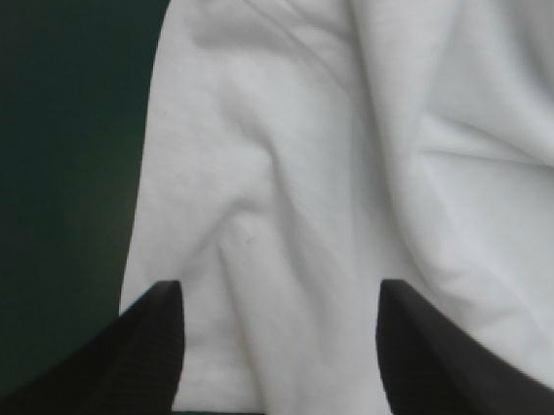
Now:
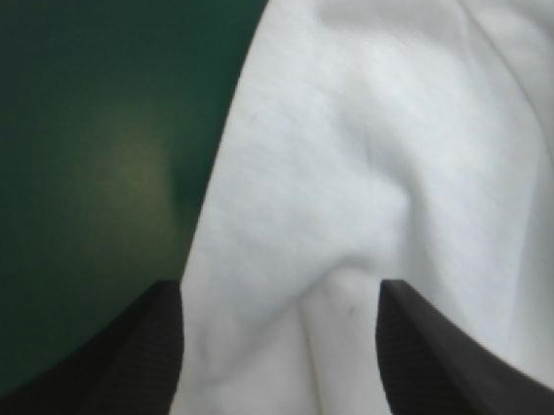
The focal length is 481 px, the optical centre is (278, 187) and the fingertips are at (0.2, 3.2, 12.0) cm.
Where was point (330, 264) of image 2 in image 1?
[228, 207]
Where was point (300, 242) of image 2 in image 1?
[207, 195]
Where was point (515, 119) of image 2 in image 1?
[332, 96]
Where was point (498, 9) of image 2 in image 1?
[304, 26]
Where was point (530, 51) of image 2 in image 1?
[331, 50]
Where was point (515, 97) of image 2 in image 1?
[330, 82]
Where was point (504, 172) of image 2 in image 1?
[330, 132]
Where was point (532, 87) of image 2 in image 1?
[338, 74]
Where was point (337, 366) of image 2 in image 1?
[247, 282]
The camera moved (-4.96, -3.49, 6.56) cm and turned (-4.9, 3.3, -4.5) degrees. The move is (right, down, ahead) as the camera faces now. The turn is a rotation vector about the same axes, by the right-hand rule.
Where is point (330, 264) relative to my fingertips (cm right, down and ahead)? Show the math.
Same point in image 1: (228, 207)
Lens distortion: small
Corrected for the turn = (228, 207) rotated by (4.9, -3.3, 4.5) degrees = (200, 161)
Parallax in x = 200 - 330 = -130 px
Pixels from centre = 200 - 278 = -78 px
Depth = (focal length · move right - pixels from centre · move ahead) / parallax = (481 · (-4.96) - (-78) · 6.56) / (-130) = (-2385.76 - (-511.68)) / (-130) = -1874.08 / (-130) = 14.4 cm
Right of the camera = (x - centre x) · depth / focal length = (330 - 278) · 14.4 / 481 = 1.6 cm
Down from the camera = (y - centre y) · depth / focal length = (264 - 187) · 14.4 / 481 = 2.3 cm
Offset = (right, down, depth) - fingertips = (1.6, 2.3, 14.4) - (0.2, 3.2, 12.0) = (1.4, -0.9, 2.4) cm
Between the fingers? no
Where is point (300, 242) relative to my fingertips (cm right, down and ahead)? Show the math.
Same point in image 1: (207, 195)
Lens distortion: small
Corrected for the turn = (207, 195) rotated by (4.9, -3.3, 4.5) degrees = (179, 147)
Parallax in x = 179 - 300 = -121 px
Pixels from centre = 179 - 278 = -99 px
Depth = (focal length · move right - pixels from centre · move ahead) / parallax = (481 · (-4.96) - (-99) · 6.56) / (-121) = (-2385.76 - (-649.44)) / (-121) = -1736.32 / (-121) = 14.3 cm
Right of the camera = (x - centre x) · depth / focal length = (300 - 278) · 14.3 / 481 = 0.7 cm
Down from the camera = (y - centre y) · depth / focal length = (242 - 187) · 14.3 / 481 = 1.6 cm
Offset = (right, down, depth) - fingertips = (0.7, 1.6, 14.3) - (0.2, 3.2, 12.0) = (0.5, -1.6, 2.3) cm
Between the fingers? no
